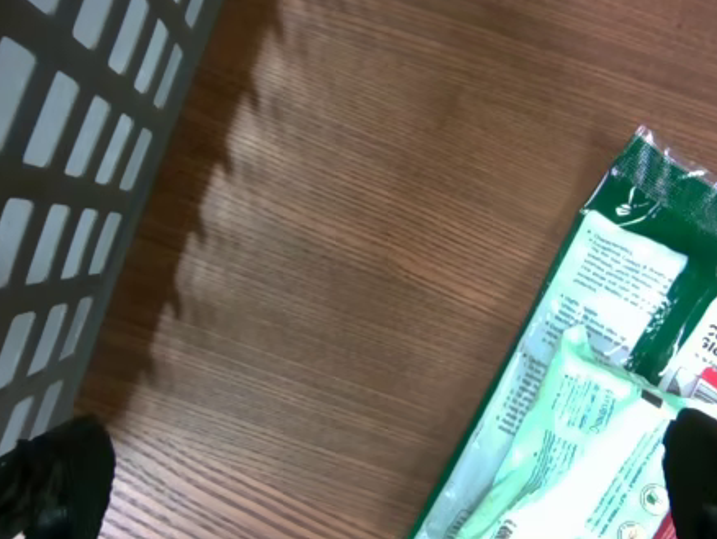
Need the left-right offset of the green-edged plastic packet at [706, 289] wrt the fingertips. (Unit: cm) From here, 15.3 cm to the right.
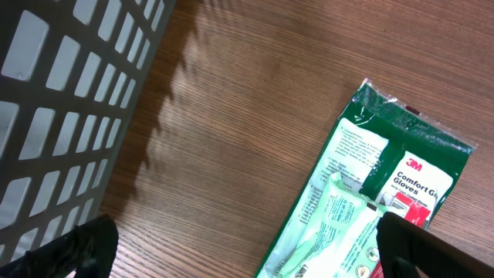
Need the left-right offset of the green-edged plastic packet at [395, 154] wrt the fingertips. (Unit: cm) From here, 15.1 cm to the right.
